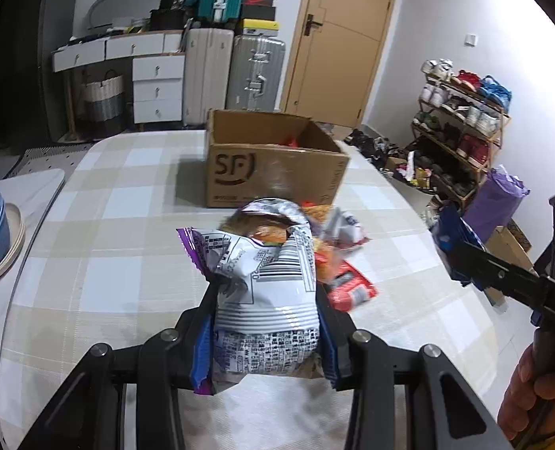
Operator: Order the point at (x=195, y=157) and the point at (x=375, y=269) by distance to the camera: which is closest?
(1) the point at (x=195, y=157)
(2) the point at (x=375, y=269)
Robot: 2
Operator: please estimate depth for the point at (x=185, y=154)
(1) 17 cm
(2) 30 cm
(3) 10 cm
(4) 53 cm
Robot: 4
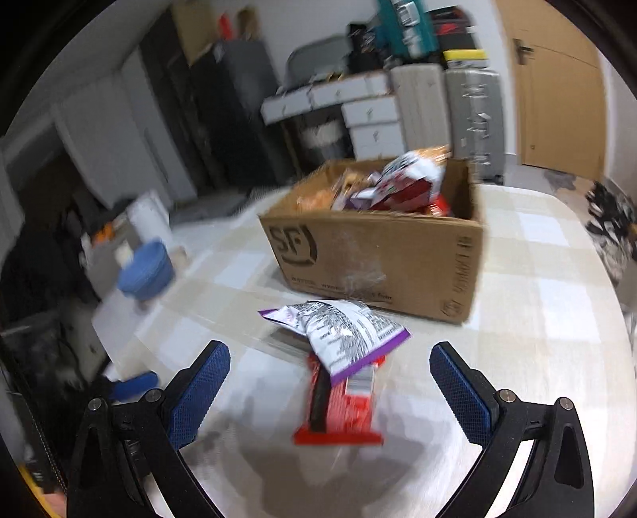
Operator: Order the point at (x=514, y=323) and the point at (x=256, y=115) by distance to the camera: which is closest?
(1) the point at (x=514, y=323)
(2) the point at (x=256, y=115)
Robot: 1
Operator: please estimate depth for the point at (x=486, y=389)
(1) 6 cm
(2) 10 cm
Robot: 1
